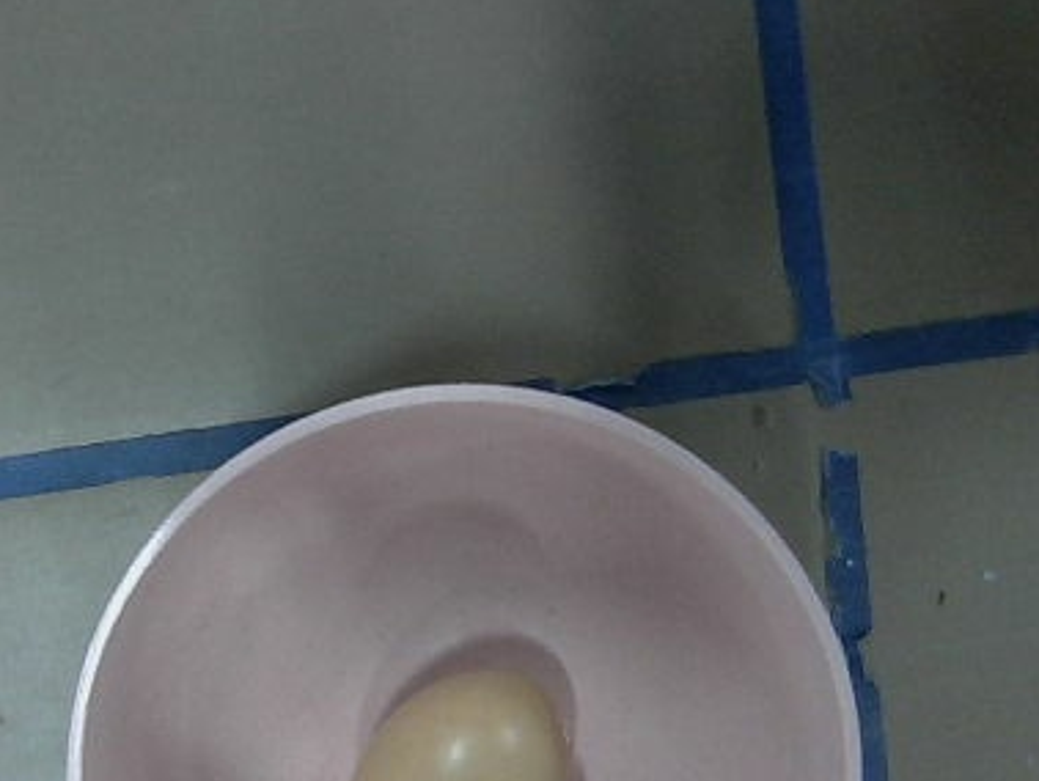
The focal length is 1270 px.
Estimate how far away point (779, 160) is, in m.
0.291
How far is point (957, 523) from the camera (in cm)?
29.9
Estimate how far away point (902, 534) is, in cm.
30.0
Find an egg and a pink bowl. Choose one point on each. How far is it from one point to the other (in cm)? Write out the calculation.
Egg: at (460, 779), depth ≈ 27.0 cm
Pink bowl: at (410, 537), depth ≈ 29.2 cm
Difference across the image ≈ 5.2 cm
Depth difference = 29.2 - 27.0 = 2.2 cm
Straight-line distance = √(difference across the image² + depth difference²) = √(5.2² + 2.2²) = 5.6 cm
